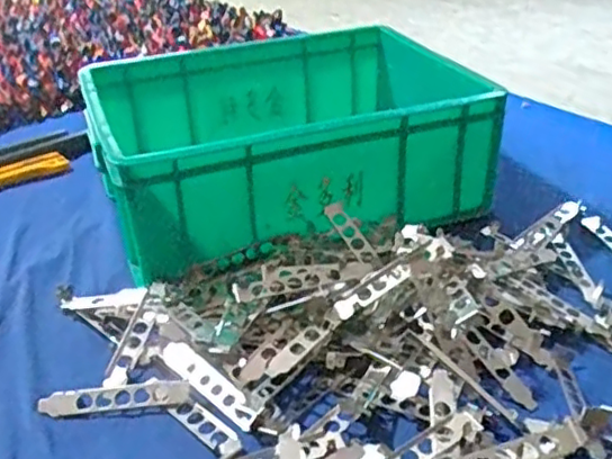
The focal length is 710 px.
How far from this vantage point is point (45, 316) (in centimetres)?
67.8

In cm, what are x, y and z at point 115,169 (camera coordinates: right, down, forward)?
(-17.2, -5.4, 63.8)

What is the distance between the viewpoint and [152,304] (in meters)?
0.64

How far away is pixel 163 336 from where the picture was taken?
2.024 feet

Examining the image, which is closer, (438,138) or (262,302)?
(262,302)

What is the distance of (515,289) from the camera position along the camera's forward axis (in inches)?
25.03

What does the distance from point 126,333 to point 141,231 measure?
0.10m

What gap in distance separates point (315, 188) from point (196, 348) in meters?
0.21

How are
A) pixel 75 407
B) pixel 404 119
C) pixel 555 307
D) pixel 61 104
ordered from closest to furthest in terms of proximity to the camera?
pixel 75 407 → pixel 555 307 → pixel 404 119 → pixel 61 104

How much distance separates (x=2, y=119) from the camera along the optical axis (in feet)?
3.68

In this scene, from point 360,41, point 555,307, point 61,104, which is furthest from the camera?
point 61,104

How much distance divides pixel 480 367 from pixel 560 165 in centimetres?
41.1

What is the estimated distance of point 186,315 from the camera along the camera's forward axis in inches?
25.00

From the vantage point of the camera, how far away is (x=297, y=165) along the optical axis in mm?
683

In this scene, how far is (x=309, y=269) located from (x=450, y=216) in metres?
0.22

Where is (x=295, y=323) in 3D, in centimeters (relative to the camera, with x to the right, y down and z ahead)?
(-0.9, 8.0, 60.5)

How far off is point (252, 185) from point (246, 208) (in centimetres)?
2.6

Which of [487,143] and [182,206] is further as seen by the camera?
[487,143]

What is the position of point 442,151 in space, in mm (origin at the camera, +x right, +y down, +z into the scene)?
(141, -81, 731)

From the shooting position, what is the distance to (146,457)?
51.4cm

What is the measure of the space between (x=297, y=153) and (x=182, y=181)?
11.3 cm

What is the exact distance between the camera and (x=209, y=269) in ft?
2.28

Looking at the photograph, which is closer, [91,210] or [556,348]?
[556,348]
